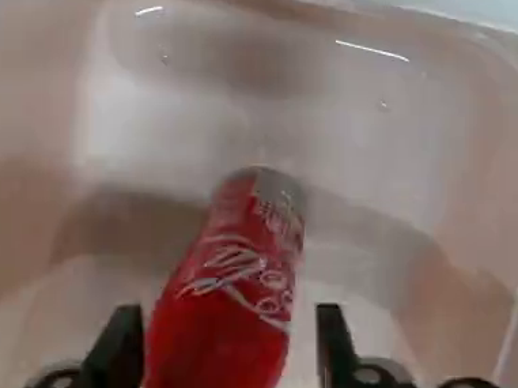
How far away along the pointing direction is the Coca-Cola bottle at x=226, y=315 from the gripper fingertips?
about 0.3 in
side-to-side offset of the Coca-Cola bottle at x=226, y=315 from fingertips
0.1 in left
